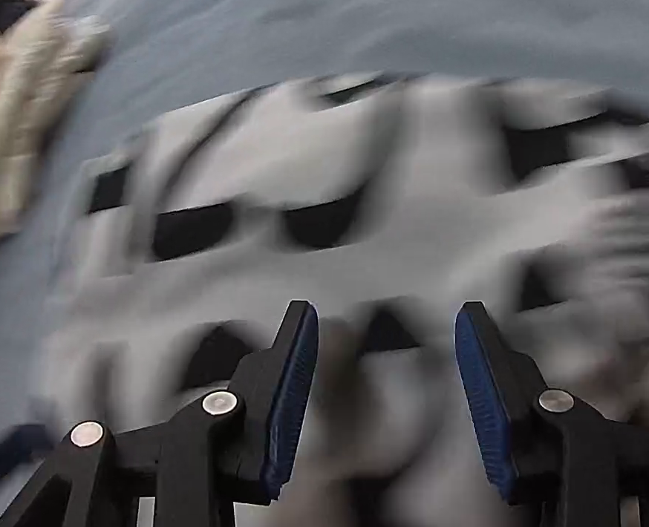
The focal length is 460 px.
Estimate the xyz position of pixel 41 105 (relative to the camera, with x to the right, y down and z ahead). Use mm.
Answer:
(-237, -119, 310)

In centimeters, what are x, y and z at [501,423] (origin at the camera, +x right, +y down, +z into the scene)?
(3.0, 2.9, 7.4)

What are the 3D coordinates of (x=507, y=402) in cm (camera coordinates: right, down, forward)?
(3.3, 2.6, 7.7)

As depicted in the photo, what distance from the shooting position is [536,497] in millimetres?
66

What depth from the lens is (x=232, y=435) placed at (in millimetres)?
78

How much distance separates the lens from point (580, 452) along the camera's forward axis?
2.42 inches

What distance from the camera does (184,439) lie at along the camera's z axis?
7.2cm

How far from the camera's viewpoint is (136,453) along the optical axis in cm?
7.4

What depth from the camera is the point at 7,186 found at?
0.295 metres

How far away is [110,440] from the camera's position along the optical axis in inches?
2.94

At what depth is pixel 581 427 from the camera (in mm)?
66

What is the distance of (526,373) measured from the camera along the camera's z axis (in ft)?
0.278
